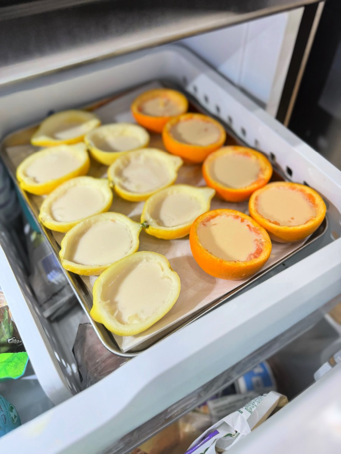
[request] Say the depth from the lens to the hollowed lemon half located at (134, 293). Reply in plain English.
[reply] The camera sees the hollowed lemon half located at (134, 293) at a depth of 49.3 cm.
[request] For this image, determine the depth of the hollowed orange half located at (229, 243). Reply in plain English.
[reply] From where the picture was taken, the hollowed orange half located at (229, 243) is about 51.6 cm away.
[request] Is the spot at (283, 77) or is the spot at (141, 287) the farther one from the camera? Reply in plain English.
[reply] Of the spot at (283, 77) and the spot at (141, 287), the camera is farther from the spot at (283, 77).
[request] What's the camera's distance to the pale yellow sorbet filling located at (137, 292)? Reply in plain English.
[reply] The distance from the camera to the pale yellow sorbet filling located at (137, 292) comes out to 49.4 cm.
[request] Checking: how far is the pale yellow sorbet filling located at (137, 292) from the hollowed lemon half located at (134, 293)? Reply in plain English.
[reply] The segment joining the pale yellow sorbet filling located at (137, 292) and the hollowed lemon half located at (134, 293) has a length of 0.3 cm.
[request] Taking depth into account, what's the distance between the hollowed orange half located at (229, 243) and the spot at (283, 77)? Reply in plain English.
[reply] The segment joining the hollowed orange half located at (229, 243) and the spot at (283, 77) has a length of 23.8 cm.
